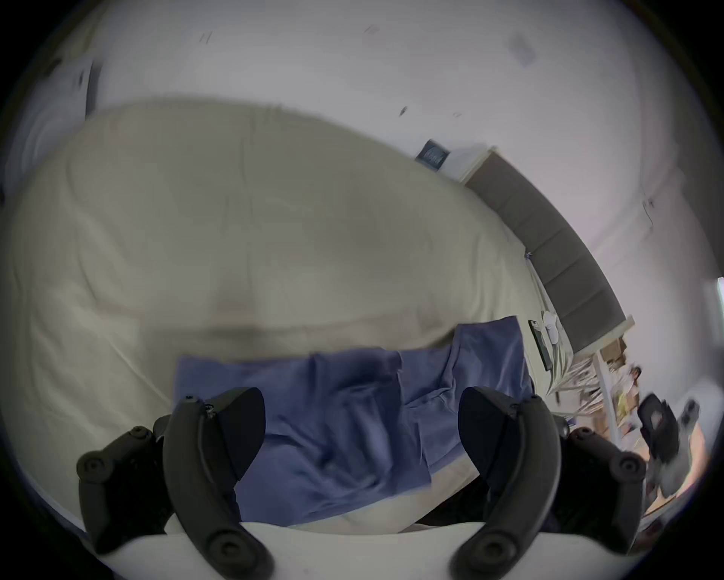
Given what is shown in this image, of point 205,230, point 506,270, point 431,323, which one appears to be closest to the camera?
point 205,230

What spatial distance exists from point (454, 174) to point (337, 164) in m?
1.044

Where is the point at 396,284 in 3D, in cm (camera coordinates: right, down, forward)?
(4.9, -0.9, 31.0)

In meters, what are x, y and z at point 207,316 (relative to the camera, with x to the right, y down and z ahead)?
(-0.144, 0.024, 0.166)

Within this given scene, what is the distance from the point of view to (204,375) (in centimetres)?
13.4

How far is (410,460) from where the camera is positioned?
0.526 ft

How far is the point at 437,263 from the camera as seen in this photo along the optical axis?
40.2 centimetres

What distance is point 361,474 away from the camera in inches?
5.62

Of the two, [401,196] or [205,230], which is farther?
[401,196]

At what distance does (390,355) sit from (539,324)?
65.3 centimetres

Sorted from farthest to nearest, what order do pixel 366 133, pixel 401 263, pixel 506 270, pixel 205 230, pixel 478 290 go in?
pixel 366 133 > pixel 506 270 > pixel 478 290 > pixel 401 263 > pixel 205 230

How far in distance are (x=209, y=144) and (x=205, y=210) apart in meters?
0.219

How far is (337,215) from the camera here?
331 mm

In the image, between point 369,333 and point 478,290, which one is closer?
point 369,333

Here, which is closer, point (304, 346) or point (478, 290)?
point (304, 346)

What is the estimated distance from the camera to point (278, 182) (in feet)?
1.013

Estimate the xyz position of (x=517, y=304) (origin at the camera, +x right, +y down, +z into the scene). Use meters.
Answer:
(0.454, 0.039, 0.523)

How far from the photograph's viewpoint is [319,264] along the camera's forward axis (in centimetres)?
26.1

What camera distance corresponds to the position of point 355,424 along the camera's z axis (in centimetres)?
17.2

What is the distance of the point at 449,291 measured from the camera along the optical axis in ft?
1.219

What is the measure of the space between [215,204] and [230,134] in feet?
0.886

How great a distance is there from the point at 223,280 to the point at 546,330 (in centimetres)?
89.2

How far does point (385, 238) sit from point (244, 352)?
283mm
